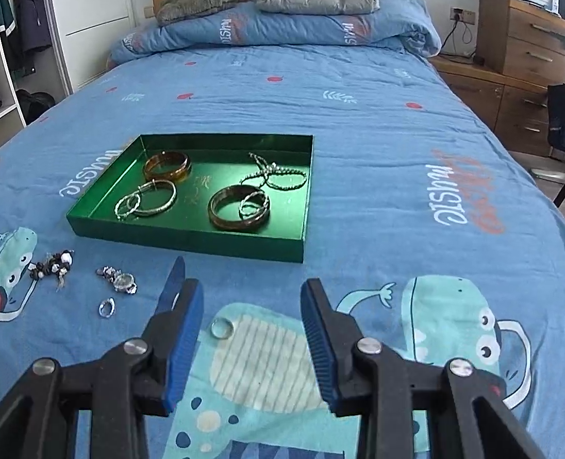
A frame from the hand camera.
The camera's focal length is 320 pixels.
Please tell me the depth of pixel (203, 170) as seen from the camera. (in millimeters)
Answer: 453
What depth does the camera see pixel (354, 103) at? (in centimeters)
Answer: 66.5
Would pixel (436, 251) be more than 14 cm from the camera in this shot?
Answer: yes
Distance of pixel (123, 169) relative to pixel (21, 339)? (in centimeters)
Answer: 30.7
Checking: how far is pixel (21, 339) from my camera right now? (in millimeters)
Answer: 247
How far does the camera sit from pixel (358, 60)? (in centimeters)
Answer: 100.4
